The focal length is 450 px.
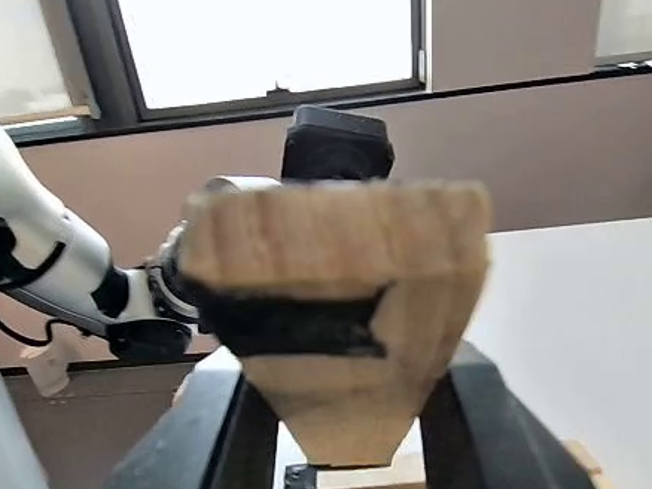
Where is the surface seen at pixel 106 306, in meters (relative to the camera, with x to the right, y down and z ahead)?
(-0.188, 0.055, 0.403)

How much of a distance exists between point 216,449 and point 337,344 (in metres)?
0.02

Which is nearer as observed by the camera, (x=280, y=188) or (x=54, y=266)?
(x=280, y=188)

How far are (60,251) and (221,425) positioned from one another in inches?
14.25

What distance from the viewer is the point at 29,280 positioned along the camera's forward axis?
364 mm

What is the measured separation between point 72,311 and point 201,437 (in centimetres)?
38.4

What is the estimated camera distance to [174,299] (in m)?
0.41

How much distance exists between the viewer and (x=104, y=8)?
135.9 cm

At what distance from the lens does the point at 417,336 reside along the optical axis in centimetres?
5.9

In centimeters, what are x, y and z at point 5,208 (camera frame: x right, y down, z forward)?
(-21.9, -2.2, 33.8)

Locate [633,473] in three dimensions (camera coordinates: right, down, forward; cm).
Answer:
(22.8, 16.8, 29.7)

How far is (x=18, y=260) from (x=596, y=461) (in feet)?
1.51

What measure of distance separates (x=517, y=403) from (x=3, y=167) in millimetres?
372

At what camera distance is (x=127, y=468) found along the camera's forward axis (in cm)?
5.9

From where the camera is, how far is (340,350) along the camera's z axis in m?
0.06

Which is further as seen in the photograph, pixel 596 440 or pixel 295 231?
pixel 596 440

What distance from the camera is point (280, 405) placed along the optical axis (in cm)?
7.4

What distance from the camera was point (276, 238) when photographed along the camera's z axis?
0.171 ft

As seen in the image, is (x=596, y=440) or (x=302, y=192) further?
(x=596, y=440)

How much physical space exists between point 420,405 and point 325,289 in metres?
0.04

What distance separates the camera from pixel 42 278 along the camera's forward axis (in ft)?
1.21
